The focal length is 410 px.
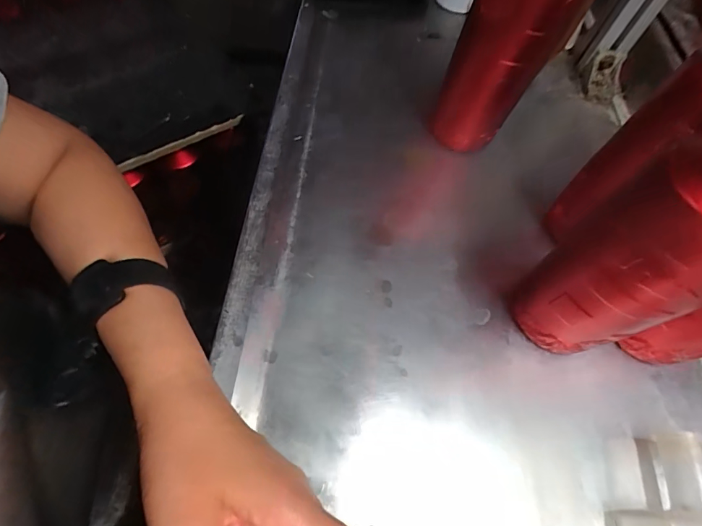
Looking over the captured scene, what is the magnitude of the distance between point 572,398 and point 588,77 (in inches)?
18.24

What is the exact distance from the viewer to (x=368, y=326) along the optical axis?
34.7cm

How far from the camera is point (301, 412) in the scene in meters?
0.306

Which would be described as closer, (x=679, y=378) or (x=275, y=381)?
(x=275, y=381)

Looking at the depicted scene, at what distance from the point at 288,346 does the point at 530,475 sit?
7.93 inches

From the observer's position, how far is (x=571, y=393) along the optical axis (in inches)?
14.12

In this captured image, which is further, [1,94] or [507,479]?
[507,479]

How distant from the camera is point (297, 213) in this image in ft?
1.270

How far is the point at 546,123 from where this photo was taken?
2.037 ft

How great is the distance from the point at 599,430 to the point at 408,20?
0.595 metres

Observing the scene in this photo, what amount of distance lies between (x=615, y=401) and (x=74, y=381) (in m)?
0.406

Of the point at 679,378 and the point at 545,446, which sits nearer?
the point at 545,446

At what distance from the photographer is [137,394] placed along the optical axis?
8.14 inches

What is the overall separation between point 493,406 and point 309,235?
0.207m

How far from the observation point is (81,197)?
0.851ft

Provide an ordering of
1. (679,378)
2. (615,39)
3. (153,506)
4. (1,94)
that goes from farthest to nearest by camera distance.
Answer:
(615,39), (679,378), (1,94), (153,506)

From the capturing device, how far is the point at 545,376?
0.361 metres

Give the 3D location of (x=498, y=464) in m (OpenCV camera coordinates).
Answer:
(0.106, 0.148, 0.320)

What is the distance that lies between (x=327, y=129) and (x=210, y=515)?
0.377m

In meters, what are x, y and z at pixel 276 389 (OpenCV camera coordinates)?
(-0.057, 0.094, 0.310)

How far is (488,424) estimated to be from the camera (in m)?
0.332

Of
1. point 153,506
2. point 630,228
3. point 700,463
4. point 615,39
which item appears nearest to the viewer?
point 153,506

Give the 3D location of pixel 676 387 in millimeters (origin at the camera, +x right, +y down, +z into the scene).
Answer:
(273, 105, 377)
